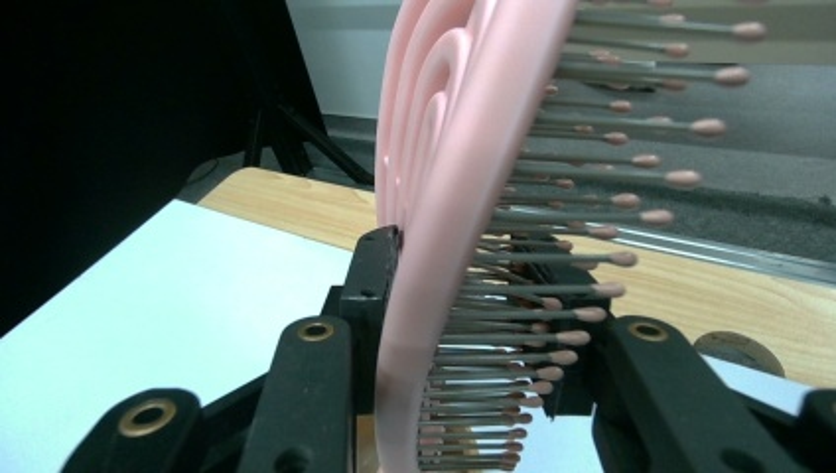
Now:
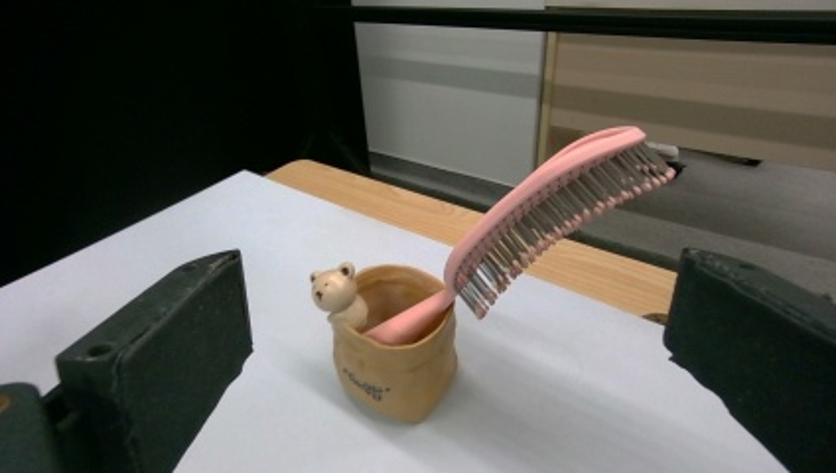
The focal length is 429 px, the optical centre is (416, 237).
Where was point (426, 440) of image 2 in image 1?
out of view
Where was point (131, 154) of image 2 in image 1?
[53, 172]
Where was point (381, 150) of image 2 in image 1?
[337, 111]
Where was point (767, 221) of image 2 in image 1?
[755, 125]
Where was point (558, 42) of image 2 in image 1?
out of view
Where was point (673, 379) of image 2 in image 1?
hidden
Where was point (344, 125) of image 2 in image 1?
[292, 92]
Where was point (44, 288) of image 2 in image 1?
out of view
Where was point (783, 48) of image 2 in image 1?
out of view
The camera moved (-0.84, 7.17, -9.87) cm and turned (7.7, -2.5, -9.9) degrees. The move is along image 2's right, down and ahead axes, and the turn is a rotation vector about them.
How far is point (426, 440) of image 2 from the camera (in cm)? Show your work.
Same point in image 1: out of view, so can't triangulate
Depth by eye ≈ 26.8 cm
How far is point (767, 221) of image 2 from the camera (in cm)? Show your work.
Same point in image 1: (755, 125)
Lens distortion: small
Without the rotation = (755, 125) rotated by (-7.7, 2.5, 9.9) degrees = (790, 244)
Disparity in x = 790 - 767 = 23 px
Pixels from centre = 790 - 416 = 374 px
Depth = (focal length × move right - pixels from centre × move ahead) / disparity = (429 × (-0.84) - 374 × (-9.87)) / 23 = (-360.36 - (-3691.38)) / 23 = 3331.02 / 23 = 144.8 cm
